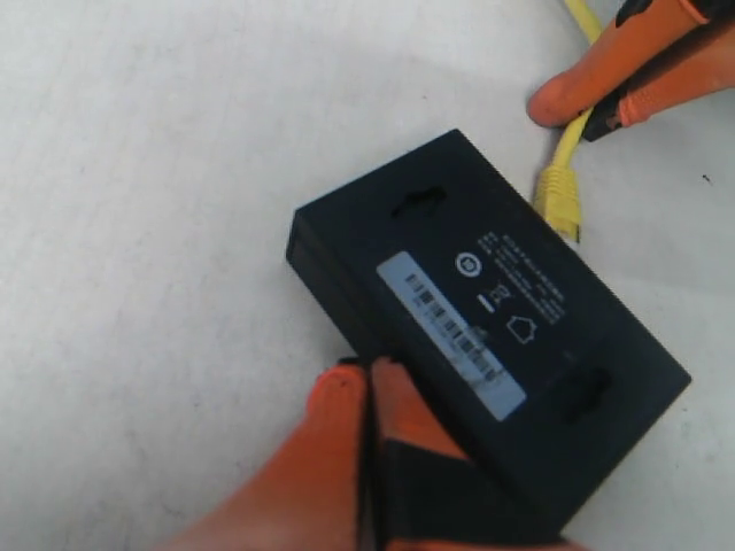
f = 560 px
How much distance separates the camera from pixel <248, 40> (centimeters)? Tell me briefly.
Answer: 17.0 centimeters, roughly.
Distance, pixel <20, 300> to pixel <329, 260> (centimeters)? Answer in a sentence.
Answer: I'd say 6.6 centimeters.
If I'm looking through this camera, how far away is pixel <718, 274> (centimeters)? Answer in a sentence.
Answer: It's 16.8 centimeters away.
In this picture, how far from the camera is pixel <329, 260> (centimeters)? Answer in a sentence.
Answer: That's 11.5 centimeters.
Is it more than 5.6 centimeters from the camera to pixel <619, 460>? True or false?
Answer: True.
